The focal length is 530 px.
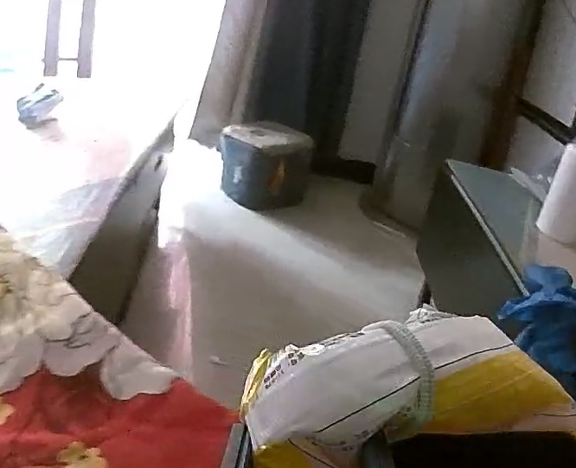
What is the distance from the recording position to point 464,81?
1.723m

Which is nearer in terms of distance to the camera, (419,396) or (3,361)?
(419,396)

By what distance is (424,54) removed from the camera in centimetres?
173.7

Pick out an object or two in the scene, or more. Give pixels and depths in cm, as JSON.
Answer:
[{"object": "crumpled snack bag", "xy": [391, 386], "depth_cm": 11.0}]

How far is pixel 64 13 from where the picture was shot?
2.166m

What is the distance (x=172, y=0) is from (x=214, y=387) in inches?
90.24

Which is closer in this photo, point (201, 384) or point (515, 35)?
point (201, 384)

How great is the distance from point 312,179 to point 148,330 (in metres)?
1.170

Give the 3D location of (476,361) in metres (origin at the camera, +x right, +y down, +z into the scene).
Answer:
(0.046, 0.030, 0.120)

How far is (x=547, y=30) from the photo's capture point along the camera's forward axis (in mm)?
1639

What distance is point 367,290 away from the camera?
1.534 metres

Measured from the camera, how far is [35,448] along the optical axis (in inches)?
9.28

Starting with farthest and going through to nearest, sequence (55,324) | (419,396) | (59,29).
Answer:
1. (59,29)
2. (55,324)
3. (419,396)

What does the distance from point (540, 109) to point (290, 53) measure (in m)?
0.927

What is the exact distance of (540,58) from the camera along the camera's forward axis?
168.9 cm

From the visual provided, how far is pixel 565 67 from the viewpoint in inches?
59.17

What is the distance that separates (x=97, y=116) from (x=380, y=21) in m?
1.187

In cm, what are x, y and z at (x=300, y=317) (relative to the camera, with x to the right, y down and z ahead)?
(3.2, 21.6, 137.6)
